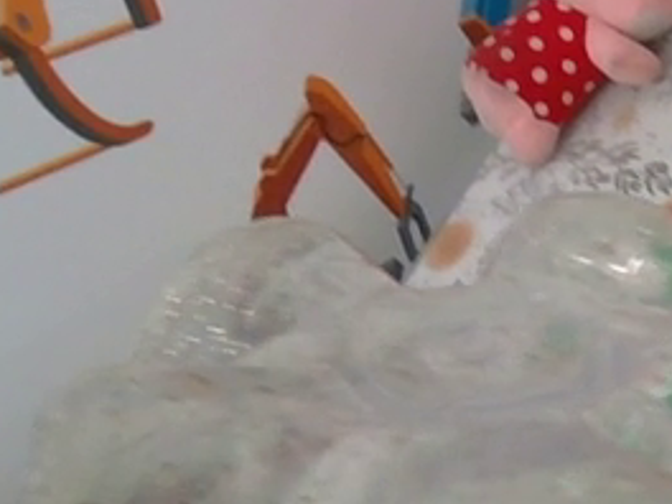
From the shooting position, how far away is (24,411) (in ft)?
2.166

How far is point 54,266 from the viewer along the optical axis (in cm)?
65.8

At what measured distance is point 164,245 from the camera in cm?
69.0

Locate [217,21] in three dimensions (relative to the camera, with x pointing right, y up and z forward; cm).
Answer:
(-7.2, 14.5, 68.7)

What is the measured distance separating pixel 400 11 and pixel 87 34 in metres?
0.222

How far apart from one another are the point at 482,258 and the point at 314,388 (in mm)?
583

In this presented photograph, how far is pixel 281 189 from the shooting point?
726mm

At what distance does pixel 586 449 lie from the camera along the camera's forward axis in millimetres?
64

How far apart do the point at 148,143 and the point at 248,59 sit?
8.8cm

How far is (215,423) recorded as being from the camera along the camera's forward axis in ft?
0.236

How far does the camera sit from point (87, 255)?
2.191 feet

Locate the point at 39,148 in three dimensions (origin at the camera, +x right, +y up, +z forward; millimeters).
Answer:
(-173, 59, 646)

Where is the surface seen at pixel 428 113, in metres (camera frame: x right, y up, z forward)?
(0.072, 0.104, 0.776)

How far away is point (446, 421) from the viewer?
7.0cm

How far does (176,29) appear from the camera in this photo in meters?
0.675

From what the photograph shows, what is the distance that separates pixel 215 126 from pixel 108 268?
11.6 cm

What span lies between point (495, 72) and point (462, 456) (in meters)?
0.599
